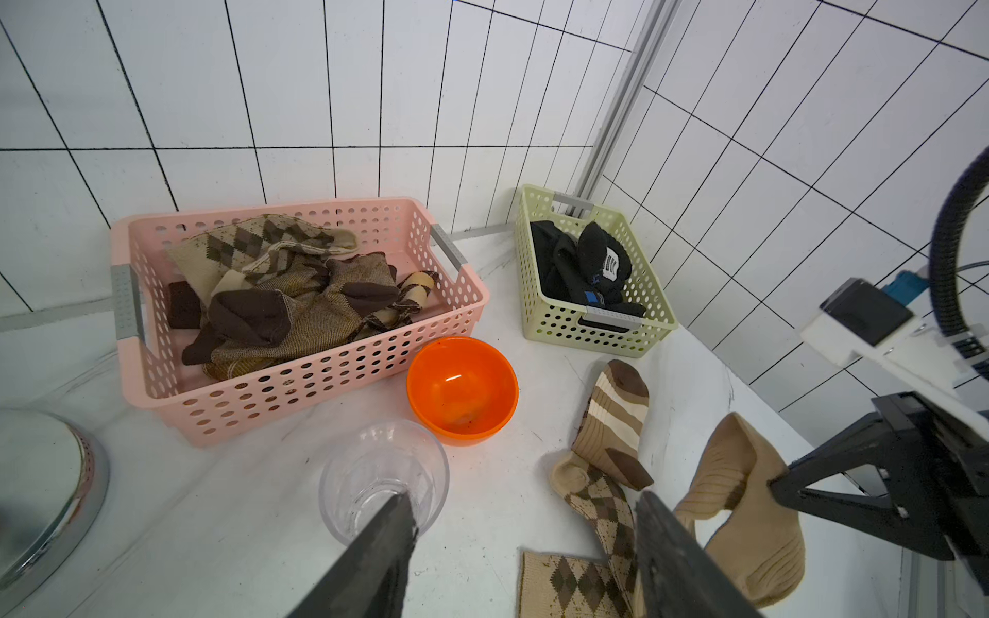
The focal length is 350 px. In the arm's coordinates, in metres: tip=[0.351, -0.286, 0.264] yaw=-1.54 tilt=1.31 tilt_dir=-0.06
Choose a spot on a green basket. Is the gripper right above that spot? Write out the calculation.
Green basket: at (594, 331)
Where the gripper would land: below the image
Gap right in the image ≈ 0.185 m
Gap up in the image ≈ 0.297 m
Image right, in the arm's axes = (cos(yaw), sin(yaw)) = (cos(-1.54), sin(-1.54)) = (0.031, -1.000)
Image up, in the arm's axes = (-sin(yaw), cos(yaw)) = (1.000, 0.031)
Move = gap right × image right + gap up × image up = 0.185 × (0.031, -1.000) + 0.297 × (1.000, 0.031) = (0.303, -0.176) m
Goal = tip + move = (0.351, -0.286) + (0.303, -0.176) = (0.654, -0.462) m
Distance to move = √(0.303² + (-0.176)²) = 0.350 m
Lined up (within 0.02 m)? 0.350 ≥ 0.02, so no
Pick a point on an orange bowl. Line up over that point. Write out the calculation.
Orange bowl: at (462, 391)
Where the gripper would land: below the image
Gap right in the image ≈ 0.017 m
Gap up in the image ≈ 0.189 m
Image right, in the arm's axes = (cos(yaw), sin(yaw)) = (cos(-1.54), sin(-1.54)) = (0.031, -1.000)
Image up, in the arm's axes = (-sin(yaw), cos(yaw)) = (1.000, 0.031)
Move = gap right × image right + gap up × image up = 0.017 × (0.031, -1.000) + 0.189 × (1.000, 0.031) = (0.190, -0.011) m
Goal = tip + move = (0.351, -0.286) + (0.190, -0.011) = (0.541, -0.297) m
Distance to move = √(0.190² + (-0.011)²) = 0.190 m
Already lined up (within 0.02 m)? 0.190 ≥ 0.02, so no
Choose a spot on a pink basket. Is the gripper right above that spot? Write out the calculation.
Pink basket: at (300, 385)
Where the gripper would land: below the image
Gap right in the image ≈ -0.131 m
Gap up in the image ≈ 0.147 m
Image right, in the arm's axes = (cos(yaw), sin(yaw)) = (cos(-1.54), sin(-1.54)) = (0.031, -1.000)
Image up, in the arm's axes = (-sin(yaw), cos(yaw)) = (1.000, 0.031)
Move = gap right × image right + gap up × image up = -0.131 × (0.031, -1.000) + 0.147 × (1.000, 0.031) = (0.143, 0.136) m
Goal = tip + move = (0.351, -0.286) + (0.143, 0.136) = (0.494, -0.150) m
Distance to move = √(0.143² + 0.136²) = 0.197 m
Lined up (within 0.02 m)? 0.197 ≥ 0.02, so no
